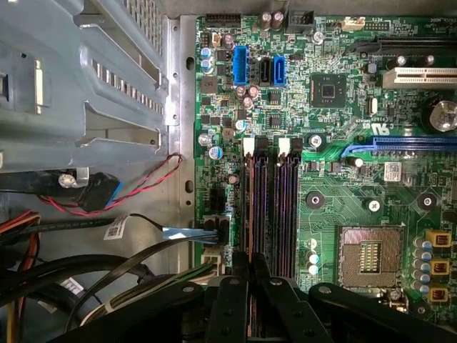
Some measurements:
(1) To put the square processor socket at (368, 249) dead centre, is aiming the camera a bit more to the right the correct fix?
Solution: Yes.
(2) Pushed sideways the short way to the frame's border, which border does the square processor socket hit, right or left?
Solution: Right.
